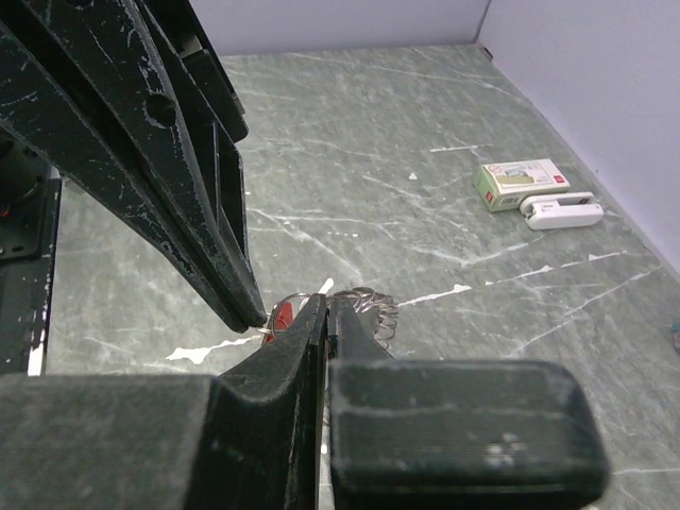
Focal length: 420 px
Seen from the camera, point (x=587, y=114) lies at a depth of 64 cm.
Judging by eye, point (x=203, y=312) is 42 cm from the camera.
The z-distance from the camera to point (x=589, y=216) is 54 cm.
